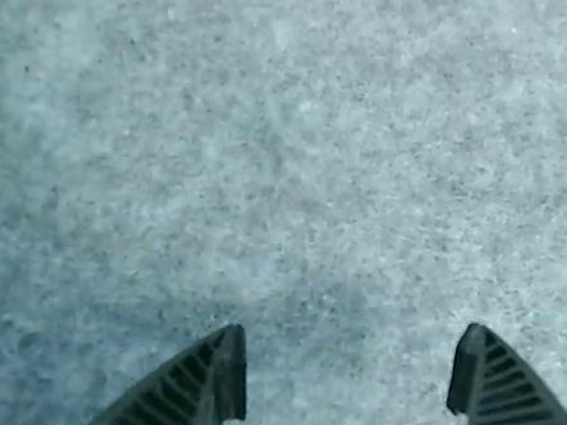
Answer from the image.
Operator: Tell me the distance from the camera to the spot at x=294, y=284.
Robot: 148mm
Operator: Is the spot at x=504, y=30 more distant from the camera than 130mm? (yes/no)
Robot: Yes
Operator: What's the 3D distance the spot at x=561, y=179 to the spot at x=294, y=284?
Robot: 84mm
Operator: How far away does the spot at x=17, y=376 sit from the point where this was shot?
Robot: 133mm
Operator: checking depth order, the spot at x=3, y=301 or the spot at x=561, y=179 nearer the camera?
Robot: The spot at x=3, y=301
Operator: Estimate the distance between the camera and the spot at x=64, y=137.
Robot: 152mm
Operator: Given 400mm, is the spot at x=108, y=106 nearer the camera than that? (yes/no)
Robot: Yes
Operator: Let me check the distance from the spot at x=64, y=137 to the spot at x=3, y=301.
Robot: 43mm
